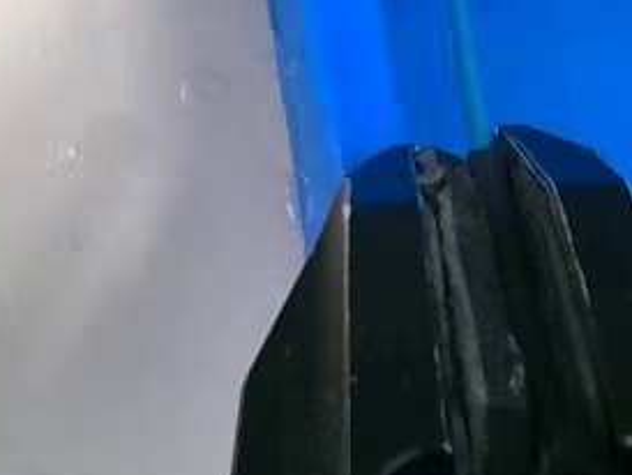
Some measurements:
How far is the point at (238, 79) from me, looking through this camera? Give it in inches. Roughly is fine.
Approx. 8 in
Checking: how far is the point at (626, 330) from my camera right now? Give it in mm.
Approx. 61 mm
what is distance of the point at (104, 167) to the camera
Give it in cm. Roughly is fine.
Approx. 20 cm
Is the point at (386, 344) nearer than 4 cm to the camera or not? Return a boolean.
False
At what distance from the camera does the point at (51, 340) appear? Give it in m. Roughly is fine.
Approx. 0.19 m
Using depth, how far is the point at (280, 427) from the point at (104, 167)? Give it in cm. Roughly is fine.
Approx. 15 cm
